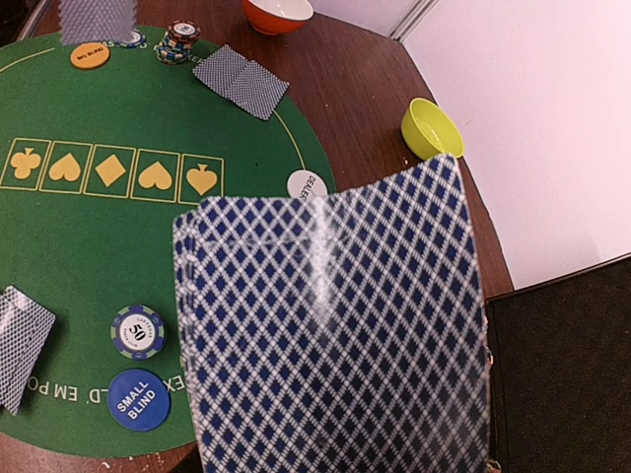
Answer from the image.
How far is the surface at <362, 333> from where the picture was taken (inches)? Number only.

2.5

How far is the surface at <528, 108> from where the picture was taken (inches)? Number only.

18.5

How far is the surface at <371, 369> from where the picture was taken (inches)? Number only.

2.4

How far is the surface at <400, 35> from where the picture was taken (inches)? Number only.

27.4

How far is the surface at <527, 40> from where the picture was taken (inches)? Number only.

17.6

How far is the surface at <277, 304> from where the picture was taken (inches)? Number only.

2.5

